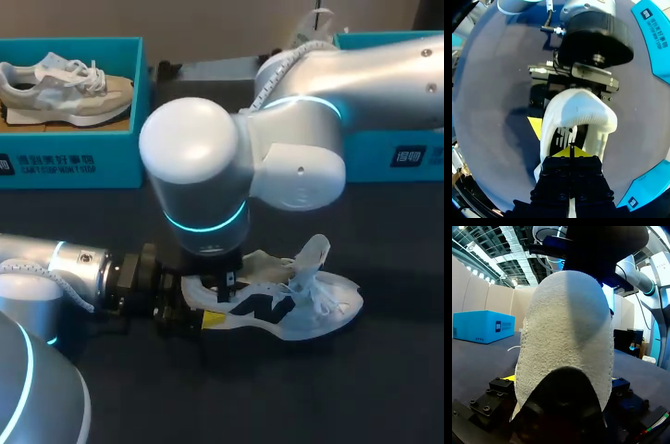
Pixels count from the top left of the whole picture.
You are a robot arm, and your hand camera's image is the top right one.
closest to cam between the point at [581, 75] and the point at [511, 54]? the point at [581, 75]
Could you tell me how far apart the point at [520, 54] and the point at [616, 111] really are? 23.7 centimetres
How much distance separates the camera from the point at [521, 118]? 17.0 centimetres
